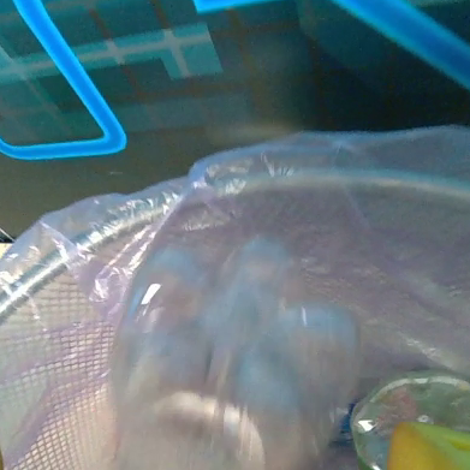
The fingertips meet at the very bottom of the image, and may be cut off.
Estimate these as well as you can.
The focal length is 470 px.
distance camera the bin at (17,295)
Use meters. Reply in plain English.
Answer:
The estimated depth of the bin at (17,295) from the camera is 0.151 m.
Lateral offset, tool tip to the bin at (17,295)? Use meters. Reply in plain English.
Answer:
The side-to-side move that centers the gripper on the bin at (17,295) is 0.056 m left.
